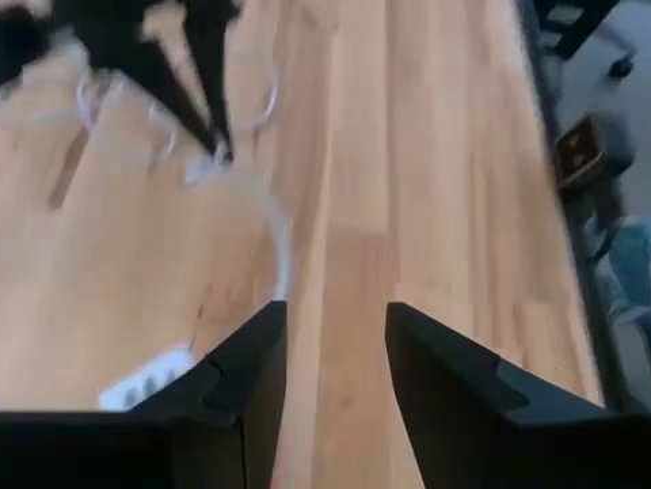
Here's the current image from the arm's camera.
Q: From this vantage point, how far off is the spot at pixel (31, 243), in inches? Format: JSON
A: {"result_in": 10.8}
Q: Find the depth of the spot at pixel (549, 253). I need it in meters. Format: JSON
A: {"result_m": 0.350}
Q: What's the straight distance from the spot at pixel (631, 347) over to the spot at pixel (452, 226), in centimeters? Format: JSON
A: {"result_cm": 15.4}
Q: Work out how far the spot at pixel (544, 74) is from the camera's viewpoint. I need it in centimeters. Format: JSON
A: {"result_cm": 44.0}
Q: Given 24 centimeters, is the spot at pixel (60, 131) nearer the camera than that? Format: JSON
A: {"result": false}
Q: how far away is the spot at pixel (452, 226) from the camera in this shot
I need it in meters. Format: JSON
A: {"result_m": 0.344}
